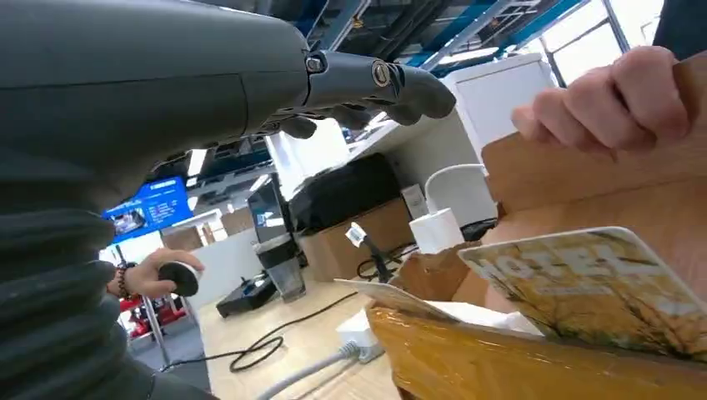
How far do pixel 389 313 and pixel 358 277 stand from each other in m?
0.530

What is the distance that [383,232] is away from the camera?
79.6 cm

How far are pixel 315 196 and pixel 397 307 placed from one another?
1.848ft

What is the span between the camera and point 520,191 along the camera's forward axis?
270 mm

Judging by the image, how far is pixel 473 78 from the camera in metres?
0.466

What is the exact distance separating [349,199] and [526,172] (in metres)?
0.536

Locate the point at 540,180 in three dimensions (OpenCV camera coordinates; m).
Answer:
(0.130, -0.015, 0.254)

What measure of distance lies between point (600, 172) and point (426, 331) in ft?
0.493

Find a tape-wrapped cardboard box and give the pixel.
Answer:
[500, 367]

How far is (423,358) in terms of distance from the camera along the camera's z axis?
0.191 meters

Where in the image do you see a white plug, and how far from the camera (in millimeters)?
(438, 229), 391 millimeters

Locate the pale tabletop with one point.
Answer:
(310, 340)

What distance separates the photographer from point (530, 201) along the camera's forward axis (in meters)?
0.268

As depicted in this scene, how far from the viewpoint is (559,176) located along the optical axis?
0.243 metres

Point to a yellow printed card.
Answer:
[600, 284]

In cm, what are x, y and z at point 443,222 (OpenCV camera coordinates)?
(9.2, 2.2, 39.0)

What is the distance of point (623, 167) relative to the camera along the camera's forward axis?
0.211 m

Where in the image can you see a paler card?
[392, 295]

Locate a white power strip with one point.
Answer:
(360, 332)

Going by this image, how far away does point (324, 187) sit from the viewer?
75.7 cm

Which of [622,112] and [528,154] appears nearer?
[622,112]
